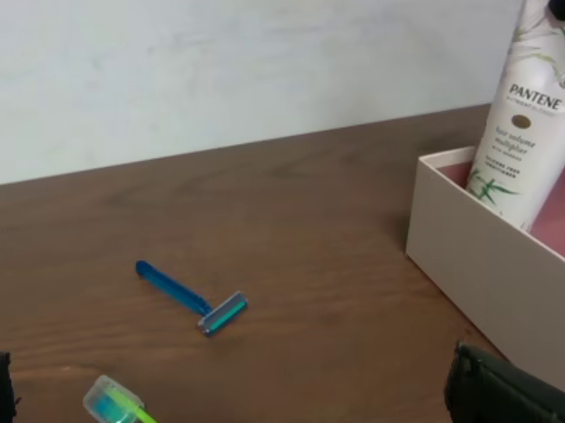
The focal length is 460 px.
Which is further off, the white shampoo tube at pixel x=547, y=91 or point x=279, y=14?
Between the white shampoo tube at pixel x=547, y=91 and point x=279, y=14, the object deeper in the scene is point x=279, y=14.
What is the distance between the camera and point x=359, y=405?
The depth of point x=359, y=405 is 28.2 cm.
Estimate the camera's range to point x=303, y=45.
The photo places point x=303, y=45 at a depth of 58.2 cm.
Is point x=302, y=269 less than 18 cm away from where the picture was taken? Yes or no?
No.
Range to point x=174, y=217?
Point x=174, y=217 has a depth from the camera of 46.7 cm.
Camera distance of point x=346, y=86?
The depth of point x=346, y=86 is 62.9 cm.
